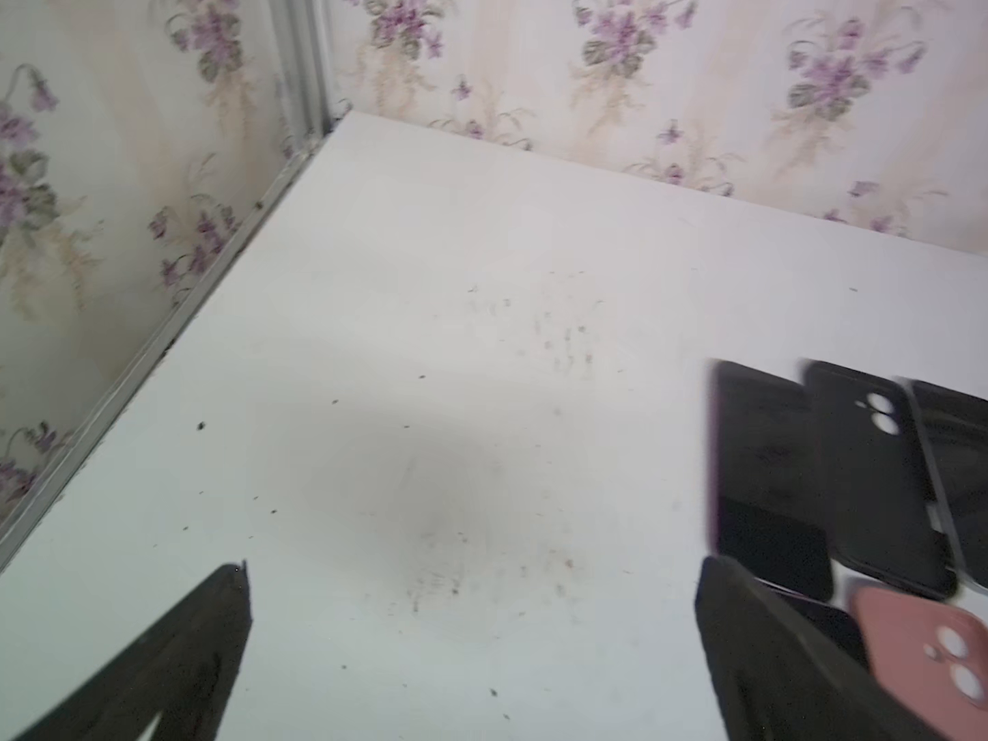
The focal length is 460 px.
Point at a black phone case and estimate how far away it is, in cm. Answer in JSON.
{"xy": [884, 540], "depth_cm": 29.0}
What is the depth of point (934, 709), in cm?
24.0
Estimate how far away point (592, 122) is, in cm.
51.4
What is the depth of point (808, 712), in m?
0.066
